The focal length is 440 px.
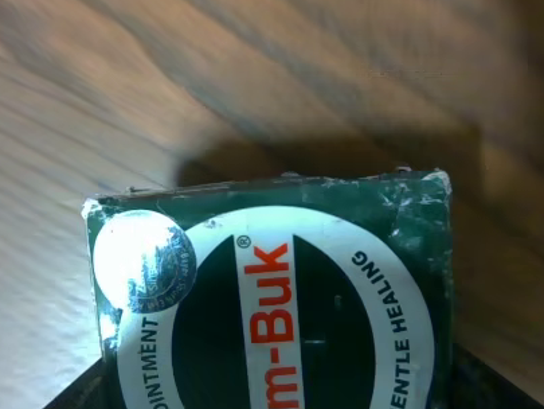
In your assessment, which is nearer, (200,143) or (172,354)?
(172,354)

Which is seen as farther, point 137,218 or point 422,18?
point 422,18

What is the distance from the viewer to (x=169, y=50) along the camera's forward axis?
9.9 centimetres

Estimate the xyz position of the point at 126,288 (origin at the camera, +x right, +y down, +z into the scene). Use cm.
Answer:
(-2.3, 1.4, 7.0)

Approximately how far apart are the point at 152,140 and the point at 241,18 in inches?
1.33

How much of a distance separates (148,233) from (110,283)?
0.034 feet

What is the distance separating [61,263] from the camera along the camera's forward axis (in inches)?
4.21

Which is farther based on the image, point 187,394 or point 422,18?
point 422,18

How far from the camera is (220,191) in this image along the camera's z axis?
0.069 m

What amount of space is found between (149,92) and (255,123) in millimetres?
26

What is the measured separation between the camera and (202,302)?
0.070 metres

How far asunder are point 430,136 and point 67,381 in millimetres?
107

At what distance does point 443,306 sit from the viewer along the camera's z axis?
2.75 inches

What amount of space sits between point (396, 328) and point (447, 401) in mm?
16

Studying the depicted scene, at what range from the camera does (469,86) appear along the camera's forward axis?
9.2cm

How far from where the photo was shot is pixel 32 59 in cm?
10.3

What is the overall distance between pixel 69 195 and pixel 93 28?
3.9cm

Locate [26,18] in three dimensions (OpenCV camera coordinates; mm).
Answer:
(-58, -44, 102)

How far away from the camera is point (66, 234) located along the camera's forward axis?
0.106m

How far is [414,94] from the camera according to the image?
3.67 inches

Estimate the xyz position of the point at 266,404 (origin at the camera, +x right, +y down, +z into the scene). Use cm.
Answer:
(-0.1, 3.3, 7.1)
